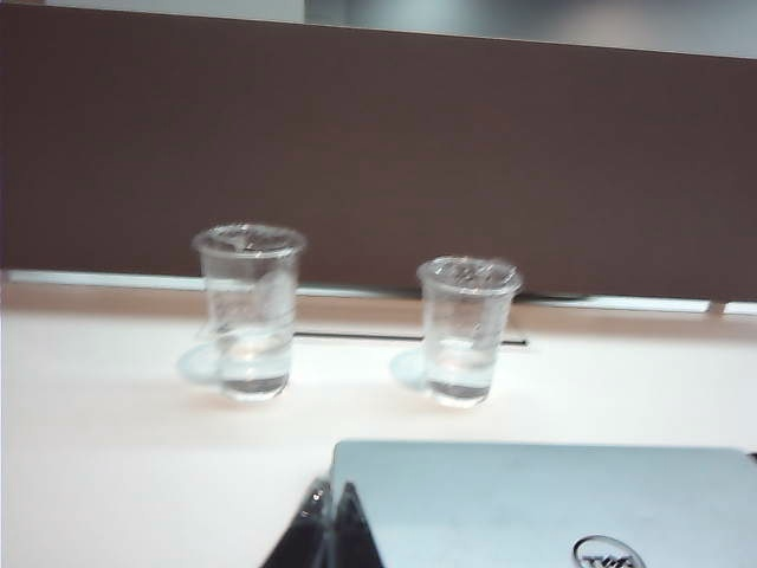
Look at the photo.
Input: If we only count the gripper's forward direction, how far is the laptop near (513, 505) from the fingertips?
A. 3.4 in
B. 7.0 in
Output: B
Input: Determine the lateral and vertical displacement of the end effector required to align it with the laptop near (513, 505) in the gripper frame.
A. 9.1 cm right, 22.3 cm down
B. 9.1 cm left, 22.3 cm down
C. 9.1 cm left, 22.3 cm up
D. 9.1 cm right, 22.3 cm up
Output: A
